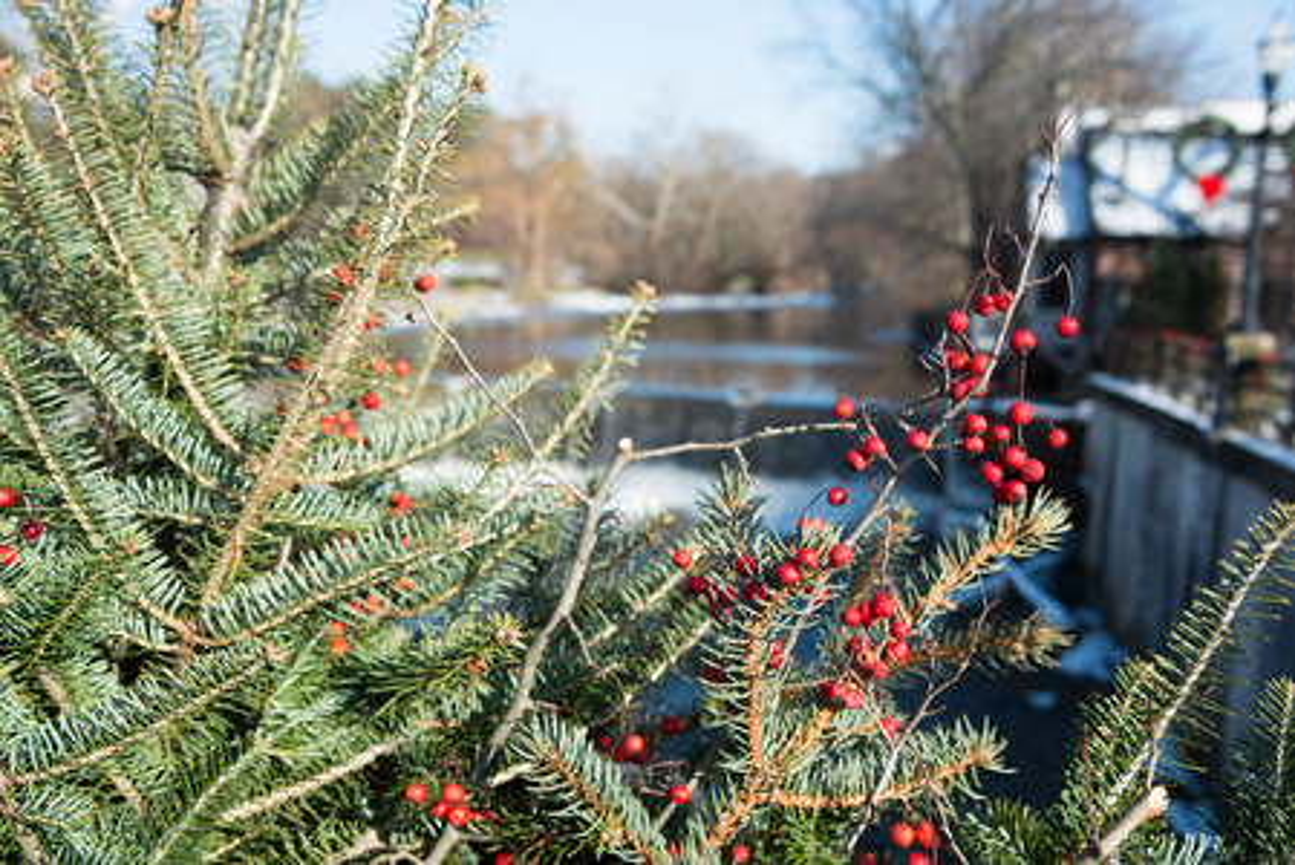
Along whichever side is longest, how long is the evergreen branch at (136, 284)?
175 millimeters.
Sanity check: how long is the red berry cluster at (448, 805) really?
36 millimeters.
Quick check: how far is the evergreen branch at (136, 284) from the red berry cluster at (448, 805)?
250 millimeters.
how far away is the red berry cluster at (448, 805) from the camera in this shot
523 millimeters.
